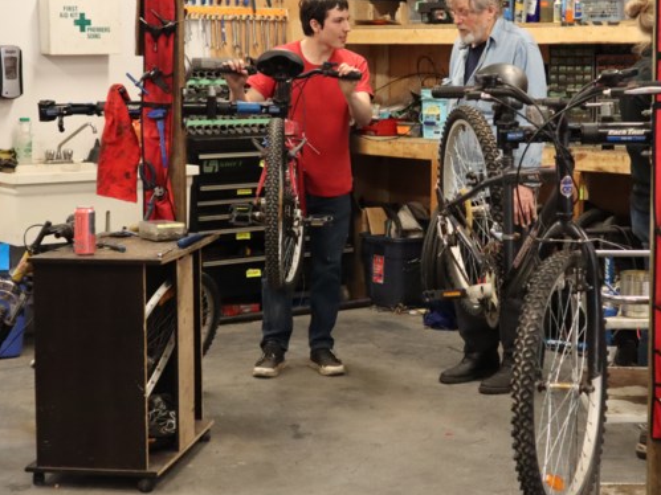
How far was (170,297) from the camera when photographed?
14.7ft

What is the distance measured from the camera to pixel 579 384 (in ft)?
10.7

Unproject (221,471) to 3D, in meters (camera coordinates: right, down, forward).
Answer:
(-0.37, 0.77, 4.53)

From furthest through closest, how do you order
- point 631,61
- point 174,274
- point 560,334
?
point 631,61, point 174,274, point 560,334

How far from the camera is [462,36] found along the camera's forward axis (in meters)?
5.29

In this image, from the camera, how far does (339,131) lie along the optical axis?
18.3 feet

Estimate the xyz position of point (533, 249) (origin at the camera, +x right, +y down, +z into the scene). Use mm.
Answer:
(671, 7, 4244)

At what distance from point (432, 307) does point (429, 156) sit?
80cm

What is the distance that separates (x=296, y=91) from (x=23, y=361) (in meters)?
1.86

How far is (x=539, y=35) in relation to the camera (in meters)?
6.37

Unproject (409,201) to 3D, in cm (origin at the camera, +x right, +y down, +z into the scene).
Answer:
(48, -28, 785)

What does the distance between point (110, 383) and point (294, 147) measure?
140 cm

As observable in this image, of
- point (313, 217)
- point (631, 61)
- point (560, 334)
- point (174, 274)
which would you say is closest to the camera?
point (560, 334)

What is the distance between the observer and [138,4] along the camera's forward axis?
4757 mm

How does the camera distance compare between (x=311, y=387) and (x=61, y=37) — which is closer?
(x=311, y=387)

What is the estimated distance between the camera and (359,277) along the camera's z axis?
7571 mm

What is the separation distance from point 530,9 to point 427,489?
310cm

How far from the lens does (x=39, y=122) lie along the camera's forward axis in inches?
262

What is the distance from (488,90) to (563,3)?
3195 millimetres

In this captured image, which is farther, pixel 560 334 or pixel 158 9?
pixel 158 9

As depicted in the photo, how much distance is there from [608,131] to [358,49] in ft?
16.2

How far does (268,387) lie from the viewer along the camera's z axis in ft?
18.3

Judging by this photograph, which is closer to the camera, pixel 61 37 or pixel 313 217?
pixel 313 217
